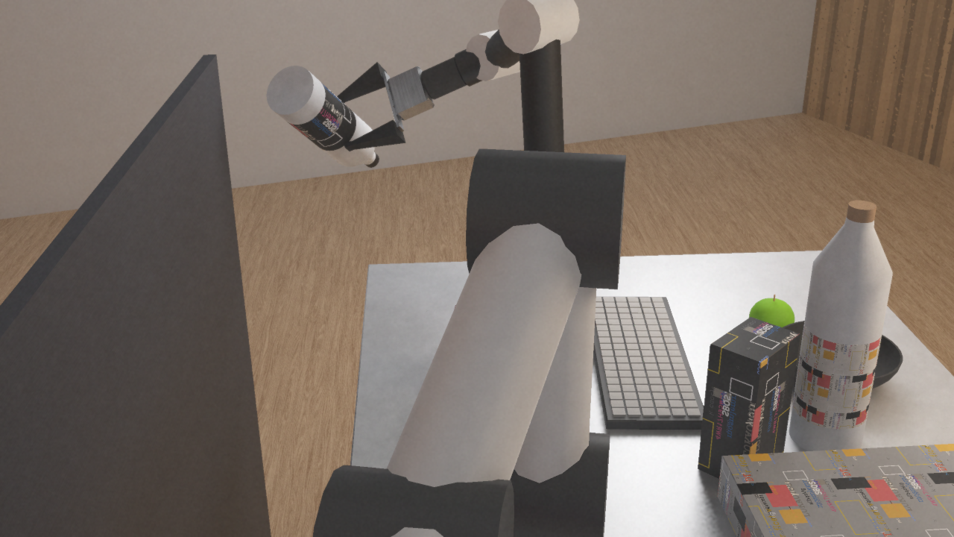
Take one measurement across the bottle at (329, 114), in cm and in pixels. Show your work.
Actual span ~ 8.5 cm
Edge pixels: (309, 140), (341, 101)
Span in the image = sqrt((341 - 309)**2 + (140 - 101)**2) = 50 px
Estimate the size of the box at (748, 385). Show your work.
Actual span ~ 15.7 cm
Edge pixels: (738, 454), (758, 319)
Span in the image = sqrt((758 - 738)**2 + (454 - 319)**2) = 136 px
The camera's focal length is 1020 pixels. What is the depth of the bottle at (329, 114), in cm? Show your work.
Depth = focal length * actual span / span in the image = 1020 * 8.5 / 50 = 173.4 cm
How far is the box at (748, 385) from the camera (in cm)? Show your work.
Depth = focal length * actual span / span in the image = 1020 * 15.7 / 136 = 117.8 cm
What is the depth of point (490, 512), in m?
0.65
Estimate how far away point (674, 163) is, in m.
4.26
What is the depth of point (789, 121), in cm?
480.6
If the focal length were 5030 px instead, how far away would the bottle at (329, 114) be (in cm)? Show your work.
Depth = focal length * actual span / span in the image = 5030 * 8.5 / 50 = 855.1 cm
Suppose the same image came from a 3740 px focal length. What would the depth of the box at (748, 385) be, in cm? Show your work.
Depth = focal length * actual span / span in the image = 3740 * 15.7 / 136 = 431.8 cm
